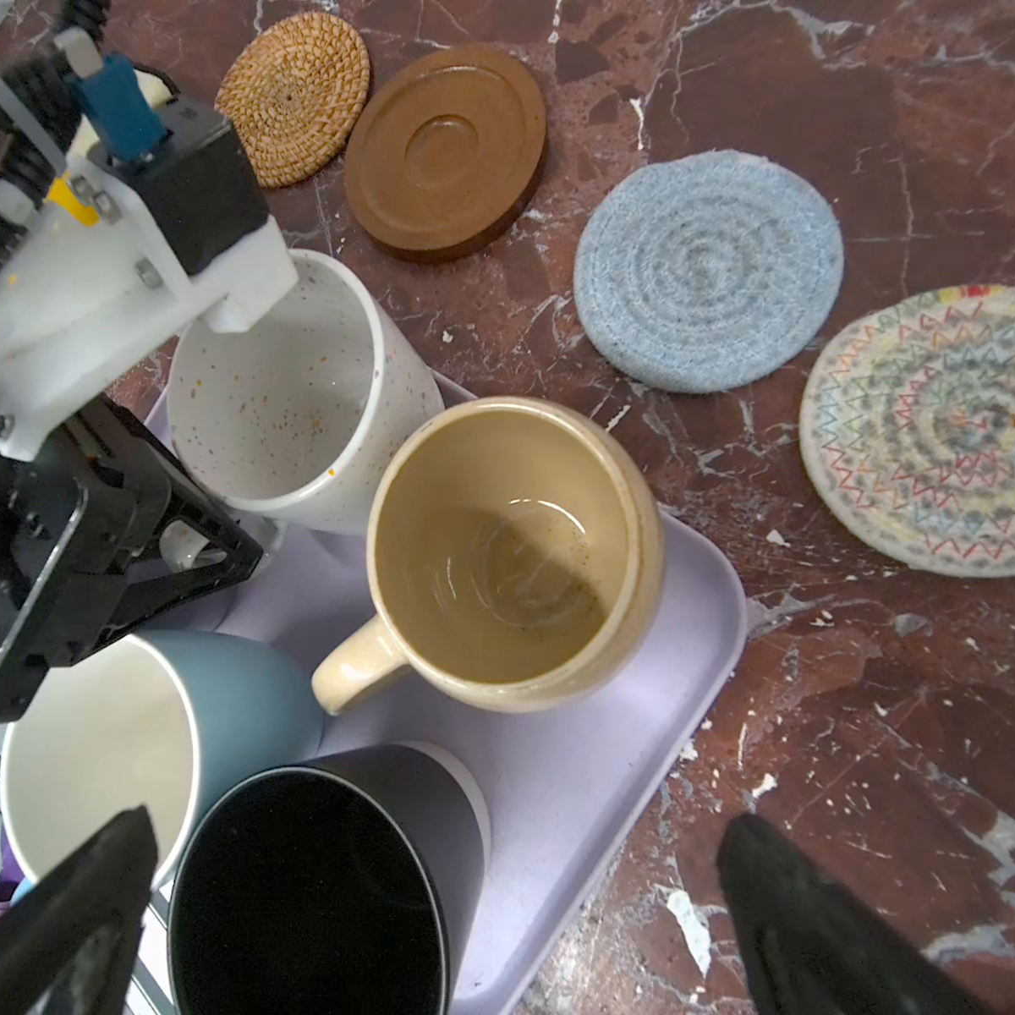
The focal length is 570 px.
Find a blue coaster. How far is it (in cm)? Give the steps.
Location: (712, 248)
Opposite edges: (682, 159), (736, 386)
Apparent size = sqrt((736 - 682)^2 + (386 - 159)^2) = 233 px
Real size: about 10.4 cm
Distance = focal length * real size / apparent size = 570 * 10.4 / 233 = 25.4 cm
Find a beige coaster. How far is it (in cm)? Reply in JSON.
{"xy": [294, 86], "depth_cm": 34.4}
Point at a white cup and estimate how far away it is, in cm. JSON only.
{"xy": [255, 392], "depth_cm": 25.2}
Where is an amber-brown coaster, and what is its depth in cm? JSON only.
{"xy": [447, 145], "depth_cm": 30.3}
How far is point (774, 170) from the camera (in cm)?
24.9
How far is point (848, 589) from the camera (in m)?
0.222
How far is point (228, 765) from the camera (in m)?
0.189
